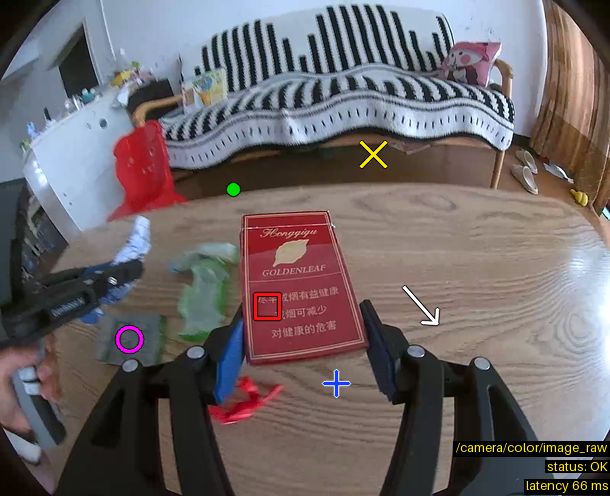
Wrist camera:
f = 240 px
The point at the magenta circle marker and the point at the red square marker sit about 18.1 centimeters from each other.
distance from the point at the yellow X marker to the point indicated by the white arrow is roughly 129.4 centimeters
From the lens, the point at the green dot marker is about 124.7 centimeters away.
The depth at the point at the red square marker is 10.4 centimeters.
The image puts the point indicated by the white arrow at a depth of 15.0 centimeters.
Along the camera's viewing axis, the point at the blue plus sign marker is 13.8 centimeters out.
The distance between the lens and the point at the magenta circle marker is 16.9 centimeters.
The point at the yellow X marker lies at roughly 125.0 centimeters from the camera.
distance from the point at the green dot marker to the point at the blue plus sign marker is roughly 126.7 centimeters
